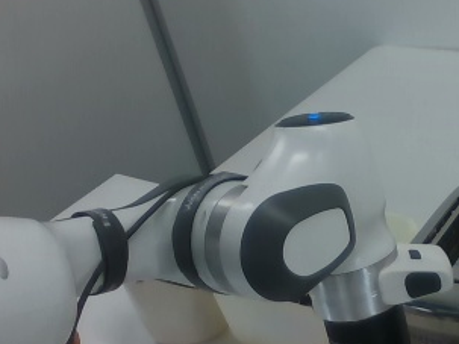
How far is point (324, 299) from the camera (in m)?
0.801
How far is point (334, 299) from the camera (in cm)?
79.6
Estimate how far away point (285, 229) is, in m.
0.697
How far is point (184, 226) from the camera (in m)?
0.743
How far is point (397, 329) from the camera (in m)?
0.826
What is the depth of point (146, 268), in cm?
76.1
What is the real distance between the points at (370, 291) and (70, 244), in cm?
25.4
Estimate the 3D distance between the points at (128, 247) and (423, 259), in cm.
25.4
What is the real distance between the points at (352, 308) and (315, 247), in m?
0.099
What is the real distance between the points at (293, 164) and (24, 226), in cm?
22.7
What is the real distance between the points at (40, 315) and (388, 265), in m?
0.328
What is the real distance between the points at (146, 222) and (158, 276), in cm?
5.0
